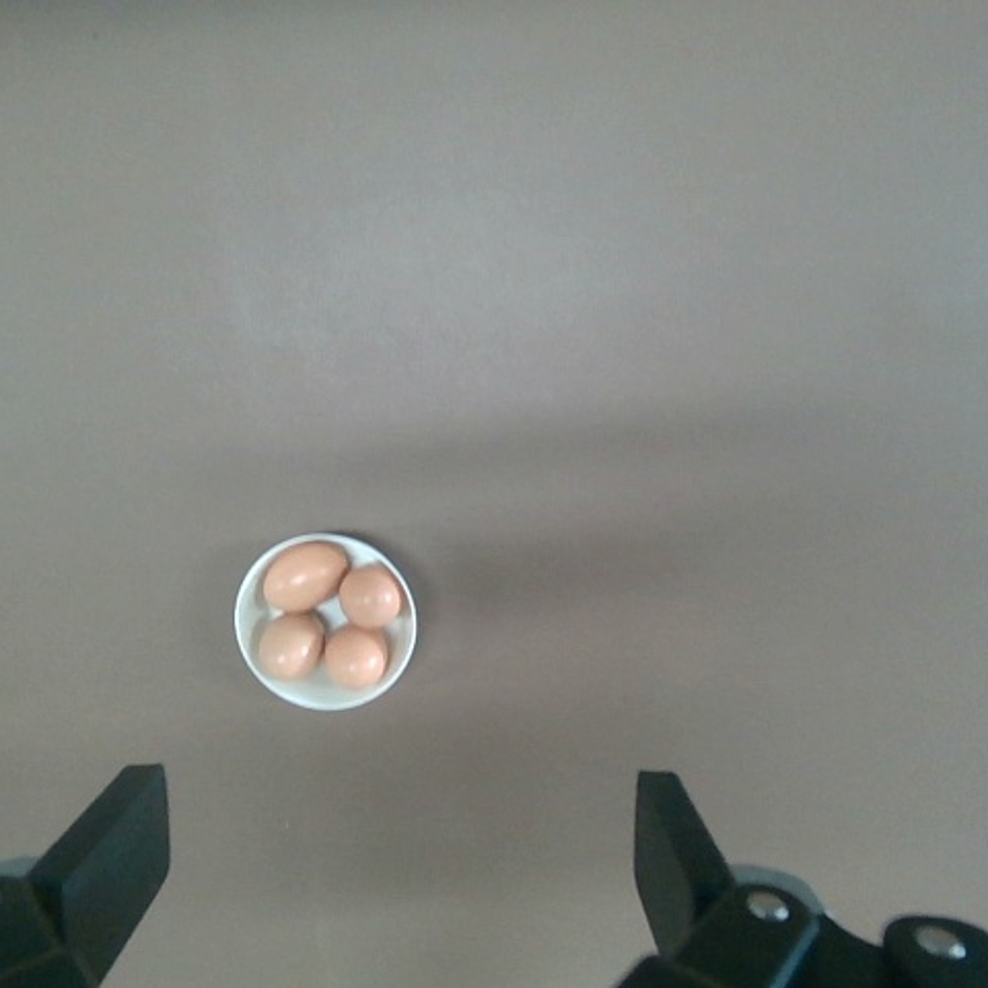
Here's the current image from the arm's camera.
Operator: How much does the wrist need to advance for the fingertips to be even with the egg seen at (307, 571) in m?
Robot: 0.357
Operator: Need the left-right offset of the egg seen at (307, 571) wrt the fingertips. Answer in m.
Robot: 0.087 to the left
